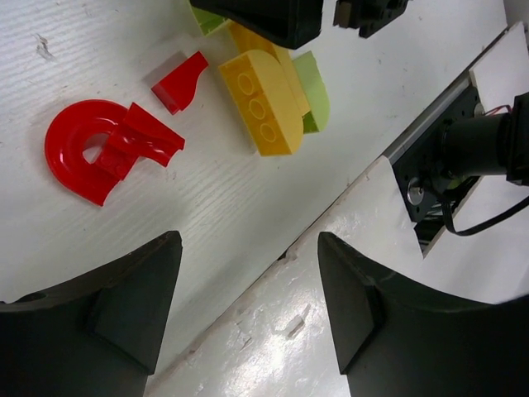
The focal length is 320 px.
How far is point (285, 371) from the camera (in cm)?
25.1
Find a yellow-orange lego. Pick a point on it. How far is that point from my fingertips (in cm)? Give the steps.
Where the fingertips would meet: pixel (253, 238), depth ≈ 14.9 cm
Yellow-orange lego: pixel (254, 74), depth ≈ 17.7 cm
Forward = object depth - fingertip depth = 17.7 - 14.9 = 2.8 cm
Right of the fingertips ≈ -0.1 cm
Down from the fingertips ≈ -8.7 cm
Straight-line distance = sqrt(forward^2 + right^2 + down^2) = sqrt(2.8^2 + (-0.1)^2 + (-8.7)^2) = 9.1 cm
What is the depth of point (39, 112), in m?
0.15
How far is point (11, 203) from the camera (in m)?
0.15
